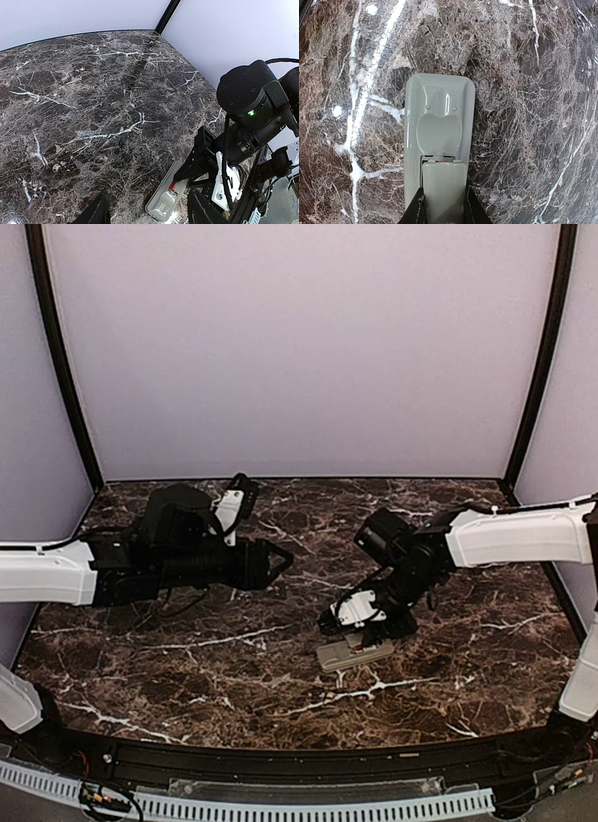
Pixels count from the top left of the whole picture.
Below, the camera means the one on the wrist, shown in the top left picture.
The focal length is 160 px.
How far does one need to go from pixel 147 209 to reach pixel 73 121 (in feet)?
0.71

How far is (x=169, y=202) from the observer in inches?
10.27

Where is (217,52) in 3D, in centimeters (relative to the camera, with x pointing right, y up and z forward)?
(30.9, 26.3, 61.3)

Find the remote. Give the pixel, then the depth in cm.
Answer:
(163,203), 25.6 cm

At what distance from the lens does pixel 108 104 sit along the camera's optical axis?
14.15 inches

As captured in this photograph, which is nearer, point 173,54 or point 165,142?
point 165,142

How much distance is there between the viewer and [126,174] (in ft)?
0.93

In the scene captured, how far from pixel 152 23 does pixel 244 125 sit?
708mm

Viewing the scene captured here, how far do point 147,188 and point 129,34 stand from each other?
1.824ft

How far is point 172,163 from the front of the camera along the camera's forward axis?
12.94 inches

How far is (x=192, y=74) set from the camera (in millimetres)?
596

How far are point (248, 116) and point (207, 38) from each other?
602mm

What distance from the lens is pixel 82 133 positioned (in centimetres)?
29.5

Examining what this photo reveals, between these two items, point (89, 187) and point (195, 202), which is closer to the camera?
point (195, 202)

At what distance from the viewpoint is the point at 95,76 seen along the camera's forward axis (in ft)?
1.28

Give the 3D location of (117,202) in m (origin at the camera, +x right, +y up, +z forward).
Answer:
(-0.048, -0.157, 0.248)

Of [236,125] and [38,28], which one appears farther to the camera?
[38,28]

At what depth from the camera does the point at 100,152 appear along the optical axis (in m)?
0.29
